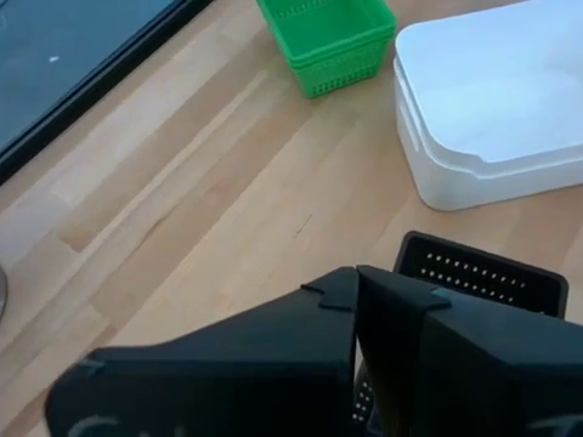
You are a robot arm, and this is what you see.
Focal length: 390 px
Who's farther from the camera here, pixel (289, 38) or pixel (51, 357)? -> pixel (289, 38)
Who's farther from the camera here, pixel (78, 107) or pixel (485, 409)? -> pixel (78, 107)
Who's farther from the camera here, pixel (322, 106) or pixel (292, 273)? -> pixel (322, 106)
How far does the camera sit from pixel (106, 227)? Measure in centimetres. -> 42.4 centimetres
How distant is pixel (292, 273) from pixel (51, 357)? Measure in centimetres. -> 23.0 centimetres
what's the real distance pixel (485, 409) to pixel (78, 107)
Measure in centimetres. -> 56.9 centimetres
